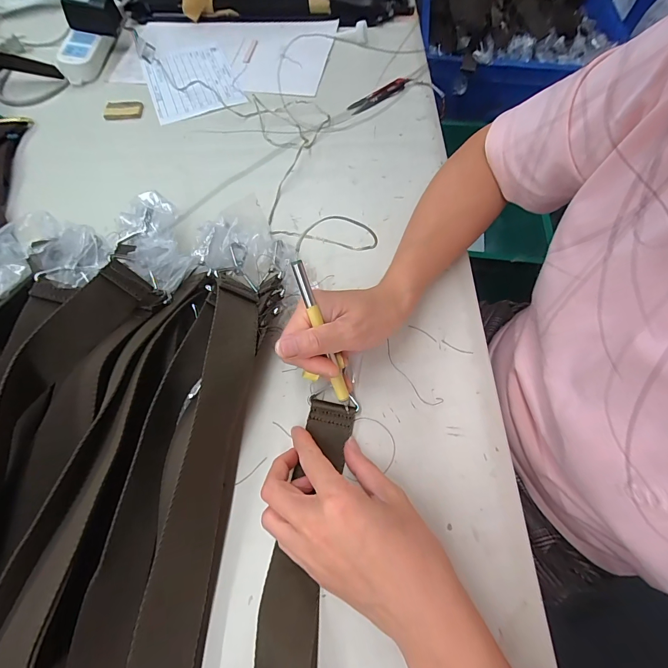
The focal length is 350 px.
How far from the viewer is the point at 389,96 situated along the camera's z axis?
22.39 inches

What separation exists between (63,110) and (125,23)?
0.26 meters

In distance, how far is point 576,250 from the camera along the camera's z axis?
290mm

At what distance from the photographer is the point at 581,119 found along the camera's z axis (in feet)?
0.91

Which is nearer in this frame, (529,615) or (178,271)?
(529,615)

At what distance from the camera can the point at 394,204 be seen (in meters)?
0.45

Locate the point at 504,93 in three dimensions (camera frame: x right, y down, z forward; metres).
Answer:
(0.546, -0.770, 1.128)

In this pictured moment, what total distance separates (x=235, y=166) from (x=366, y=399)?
390 millimetres

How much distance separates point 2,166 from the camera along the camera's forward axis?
486 millimetres

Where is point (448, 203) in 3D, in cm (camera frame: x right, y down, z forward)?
(11.7, -13.4, 36.0)

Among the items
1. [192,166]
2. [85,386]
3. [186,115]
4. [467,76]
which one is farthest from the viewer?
[467,76]

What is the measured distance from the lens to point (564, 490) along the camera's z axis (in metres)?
0.32

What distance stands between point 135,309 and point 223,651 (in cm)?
27.3

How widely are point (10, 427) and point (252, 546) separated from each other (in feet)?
0.69

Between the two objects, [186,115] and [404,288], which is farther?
[186,115]

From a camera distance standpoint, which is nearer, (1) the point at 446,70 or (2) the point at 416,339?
(2) the point at 416,339

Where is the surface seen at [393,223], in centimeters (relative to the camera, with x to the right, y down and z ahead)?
(7.3, -13.6, 43.1)

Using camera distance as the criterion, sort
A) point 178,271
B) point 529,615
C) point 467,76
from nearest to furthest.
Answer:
point 529,615
point 178,271
point 467,76

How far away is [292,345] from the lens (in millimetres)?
261

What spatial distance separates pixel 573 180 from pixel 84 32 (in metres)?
0.81

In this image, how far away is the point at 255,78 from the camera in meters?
0.60

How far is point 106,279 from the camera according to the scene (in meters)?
0.30

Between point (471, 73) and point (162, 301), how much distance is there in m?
1.25
